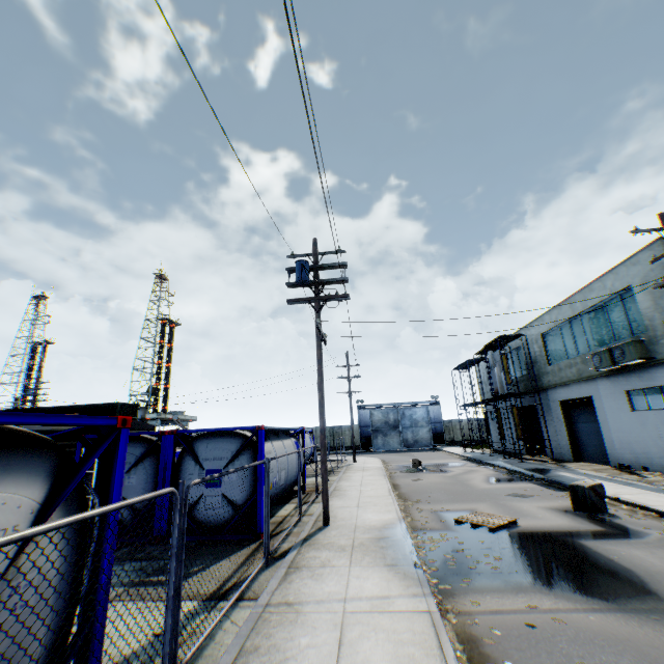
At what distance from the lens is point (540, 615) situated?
521 cm

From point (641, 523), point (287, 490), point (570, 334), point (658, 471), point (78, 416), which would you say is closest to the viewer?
point (78, 416)

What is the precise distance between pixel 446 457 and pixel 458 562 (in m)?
26.7

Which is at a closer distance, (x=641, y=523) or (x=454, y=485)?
(x=641, y=523)

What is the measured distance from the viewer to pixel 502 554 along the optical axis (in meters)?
7.70

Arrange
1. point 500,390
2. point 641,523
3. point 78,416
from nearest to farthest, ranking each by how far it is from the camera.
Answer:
point 78,416, point 641,523, point 500,390

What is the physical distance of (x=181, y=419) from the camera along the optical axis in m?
62.4

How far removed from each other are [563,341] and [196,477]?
2297 cm

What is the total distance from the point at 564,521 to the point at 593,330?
13383 mm

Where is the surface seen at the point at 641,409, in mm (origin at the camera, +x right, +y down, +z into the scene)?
(15144, 3780, 16234)

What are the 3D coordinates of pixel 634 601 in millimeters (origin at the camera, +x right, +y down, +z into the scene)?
(4989, 4441, 5477)

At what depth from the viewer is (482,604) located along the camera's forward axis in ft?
18.5

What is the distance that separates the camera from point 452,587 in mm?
6254

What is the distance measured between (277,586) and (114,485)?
4.28 meters

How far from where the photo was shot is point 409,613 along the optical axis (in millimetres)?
5090

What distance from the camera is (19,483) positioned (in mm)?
2746

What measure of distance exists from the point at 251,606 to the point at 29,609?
3896 mm

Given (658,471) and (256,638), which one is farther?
(658,471)

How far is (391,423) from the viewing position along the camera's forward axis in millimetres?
46594

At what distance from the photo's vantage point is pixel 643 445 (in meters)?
16.1

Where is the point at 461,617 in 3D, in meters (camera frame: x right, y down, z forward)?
(2.05, 4.53, 5.27)

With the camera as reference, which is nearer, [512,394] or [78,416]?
[78,416]

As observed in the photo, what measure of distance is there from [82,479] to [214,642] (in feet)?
10.3
